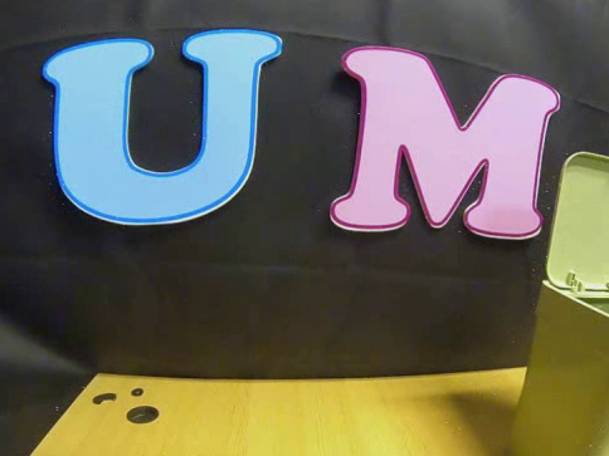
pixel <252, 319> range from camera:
22.9 in.
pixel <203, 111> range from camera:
19.0 in.
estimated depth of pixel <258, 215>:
21.0 in.
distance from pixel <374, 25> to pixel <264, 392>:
25.6 in.
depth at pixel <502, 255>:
23.1 in.
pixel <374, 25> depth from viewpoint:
18.9 in.
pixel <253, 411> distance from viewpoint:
21.2 in.
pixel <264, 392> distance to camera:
23.5 in.
